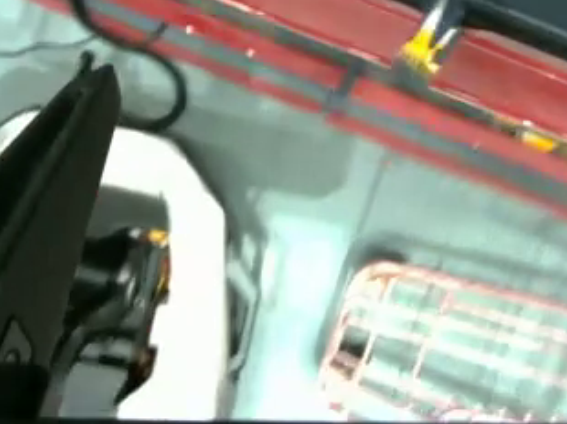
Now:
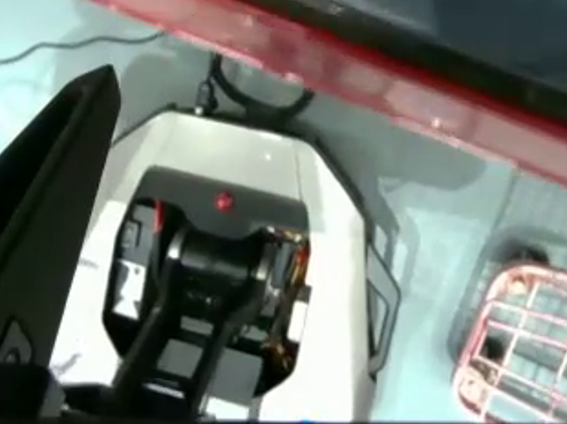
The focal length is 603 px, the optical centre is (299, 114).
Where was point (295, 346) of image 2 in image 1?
[154, 351]
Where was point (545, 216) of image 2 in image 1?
[406, 220]
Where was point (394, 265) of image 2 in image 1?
[261, 275]
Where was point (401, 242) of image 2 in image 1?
[268, 252]
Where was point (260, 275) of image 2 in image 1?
[121, 278]
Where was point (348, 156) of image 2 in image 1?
[217, 166]
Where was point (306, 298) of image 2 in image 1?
[165, 302]
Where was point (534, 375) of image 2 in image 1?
[393, 373]
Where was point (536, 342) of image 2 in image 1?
[393, 340]
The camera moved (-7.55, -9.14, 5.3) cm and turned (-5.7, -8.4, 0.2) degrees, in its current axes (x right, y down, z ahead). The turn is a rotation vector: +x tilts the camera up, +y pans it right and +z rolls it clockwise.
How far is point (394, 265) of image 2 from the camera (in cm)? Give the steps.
Match in image 1: (261, 275)
Lens distortion: small
With the camera's turn undone = (261, 275) rotated by (5.7, 8.4, -0.2) degrees = (350, 212)
Disparity in y = 212 - 265 = -53 px
Pixels from centre = 212 - 114 = 98 px
Depth = (focal length * move down - pixels from centre * move ahead) / disparity = (603 * (-9.14) - 98 * 5.3) / (-53) = (-5511.42 - 519.4) / (-53) = -6030.82 / (-53) = 113.8 cm
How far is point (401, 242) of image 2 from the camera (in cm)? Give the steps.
Match in image 1: (268, 252)
Lens distortion: small
With the camera's turn undone = (268, 252) rotated by (5.7, 8.4, -0.2) degrees = (357, 190)
Disparity in y = 190 - 242 = -52 px
Pixels from centre = 190 - 114 = 76 px
Depth = (focal length * move down - pixels from centre * move ahead) / disparity = (603 * (-9.14) - 76 * 5.3) / (-52) = (-5511.42 - 402.8) / (-52) = -5914.22 / (-52) = 113.7 cm
